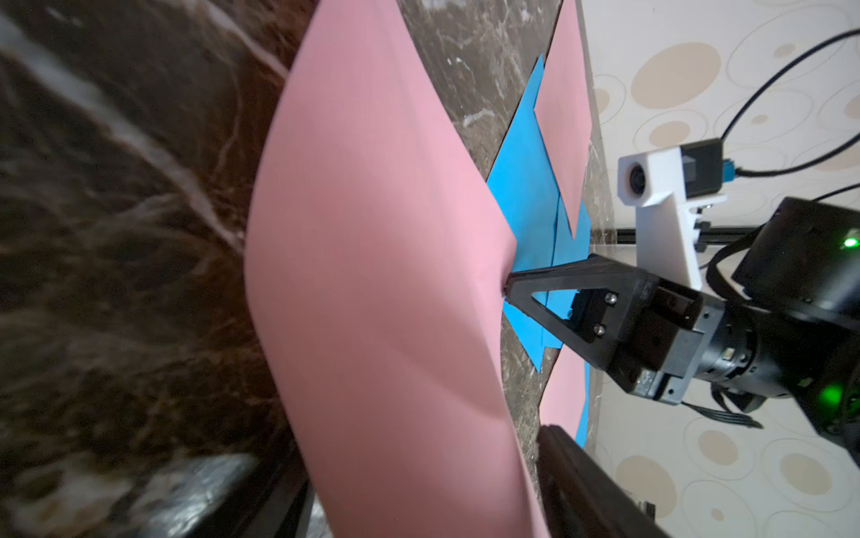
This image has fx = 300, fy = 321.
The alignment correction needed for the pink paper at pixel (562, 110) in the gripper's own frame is 145 millimetres to the right and 84 millimetres up.
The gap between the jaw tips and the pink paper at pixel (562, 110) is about 337 millimetres.
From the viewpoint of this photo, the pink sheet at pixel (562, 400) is 375 millimetres away.
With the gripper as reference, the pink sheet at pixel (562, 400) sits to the right.
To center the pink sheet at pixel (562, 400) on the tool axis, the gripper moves 170 millimetres to the right and 218 millimetres down.
